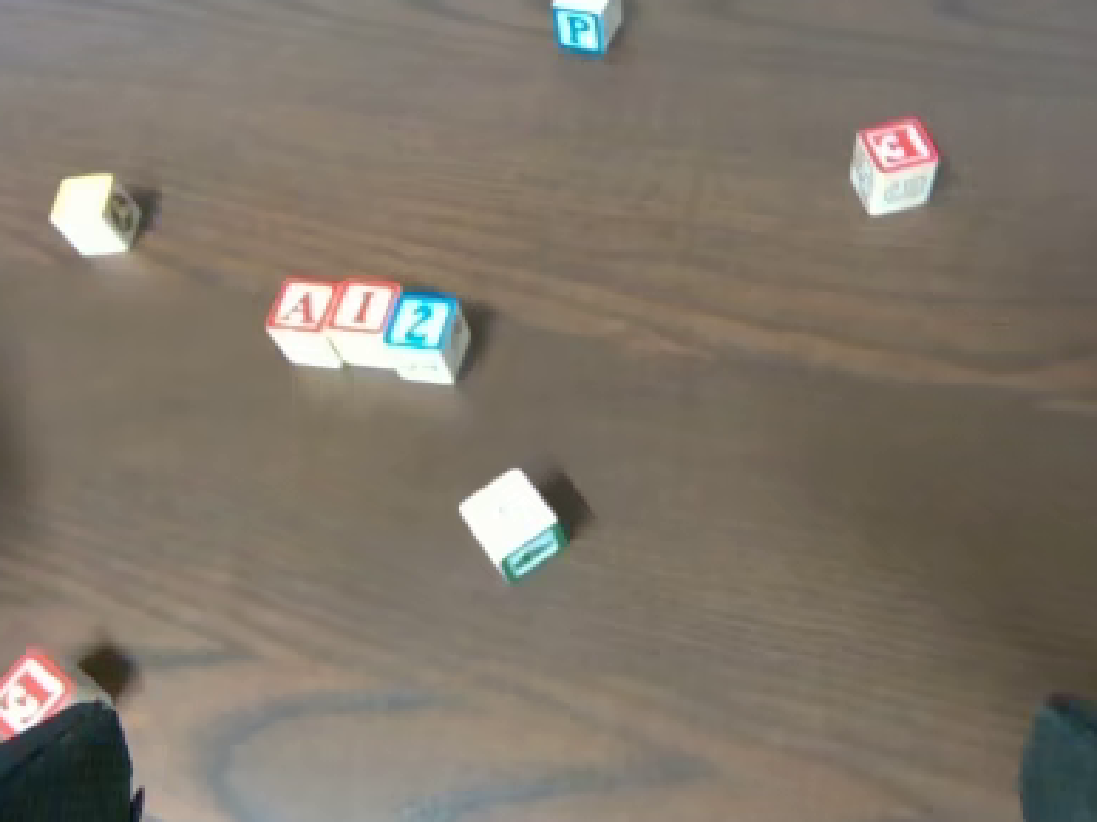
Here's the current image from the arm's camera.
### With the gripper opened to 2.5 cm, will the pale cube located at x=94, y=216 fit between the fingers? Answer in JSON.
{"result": false}

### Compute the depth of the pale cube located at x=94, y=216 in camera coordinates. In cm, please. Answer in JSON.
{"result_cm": 49.1}

